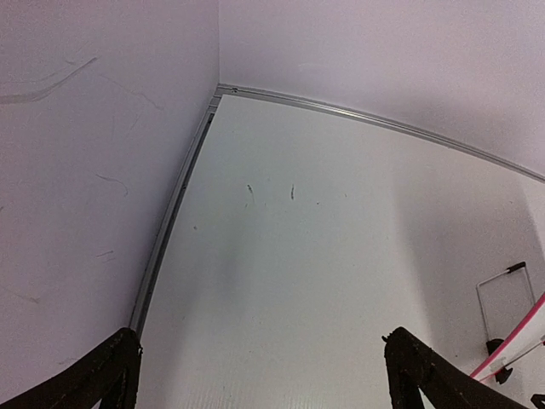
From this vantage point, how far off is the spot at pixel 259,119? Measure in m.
0.497 metres
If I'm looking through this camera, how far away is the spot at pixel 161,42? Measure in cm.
27.3 centimetres
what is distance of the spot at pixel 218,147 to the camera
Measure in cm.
45.7 centimetres
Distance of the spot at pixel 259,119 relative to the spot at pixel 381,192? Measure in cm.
24.3 centimetres
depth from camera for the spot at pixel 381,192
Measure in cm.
44.5 centimetres
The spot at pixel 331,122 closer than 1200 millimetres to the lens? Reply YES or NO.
YES
